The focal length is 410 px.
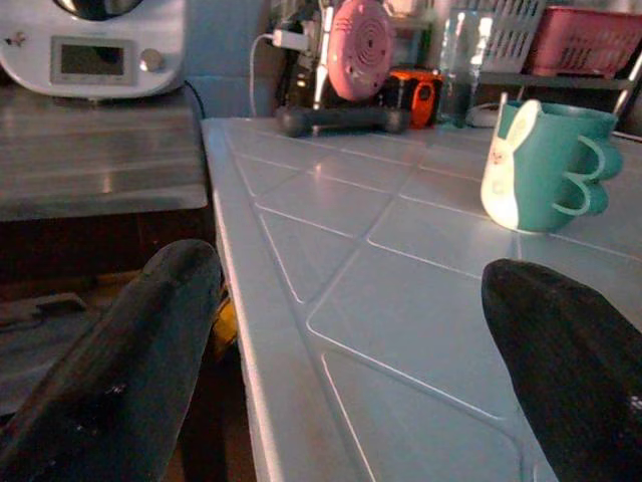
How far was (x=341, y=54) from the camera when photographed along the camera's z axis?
61.6cm

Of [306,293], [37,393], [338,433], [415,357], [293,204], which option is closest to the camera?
[37,393]

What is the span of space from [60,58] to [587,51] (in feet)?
3.197

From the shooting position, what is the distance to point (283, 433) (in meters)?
0.158

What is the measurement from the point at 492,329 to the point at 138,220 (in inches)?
13.58

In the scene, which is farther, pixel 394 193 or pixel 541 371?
pixel 394 193

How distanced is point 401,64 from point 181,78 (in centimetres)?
41.6

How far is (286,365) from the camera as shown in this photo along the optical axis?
7.47 inches

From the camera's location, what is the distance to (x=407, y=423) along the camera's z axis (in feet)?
0.539

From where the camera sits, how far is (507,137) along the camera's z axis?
313 millimetres

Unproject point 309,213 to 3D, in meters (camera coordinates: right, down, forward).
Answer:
(-0.013, -0.023, 0.345)

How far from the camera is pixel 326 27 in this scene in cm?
63.4

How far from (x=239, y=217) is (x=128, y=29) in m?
0.533

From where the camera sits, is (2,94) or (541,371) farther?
(2,94)

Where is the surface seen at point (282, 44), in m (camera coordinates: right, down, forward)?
(-0.076, -0.353, 0.733)

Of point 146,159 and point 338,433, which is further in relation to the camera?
point 146,159

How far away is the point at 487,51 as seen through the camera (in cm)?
76.3

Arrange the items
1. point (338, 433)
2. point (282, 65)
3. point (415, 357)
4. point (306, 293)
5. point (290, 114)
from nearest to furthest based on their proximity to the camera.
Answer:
1. point (338, 433)
2. point (415, 357)
3. point (306, 293)
4. point (290, 114)
5. point (282, 65)

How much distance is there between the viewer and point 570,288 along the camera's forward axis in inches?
3.12

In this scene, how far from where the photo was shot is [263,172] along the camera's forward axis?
1.424 feet

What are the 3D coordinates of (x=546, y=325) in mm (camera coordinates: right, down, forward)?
(42, 16, 76)

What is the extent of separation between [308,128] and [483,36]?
0.332 metres

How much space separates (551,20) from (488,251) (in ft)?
2.361
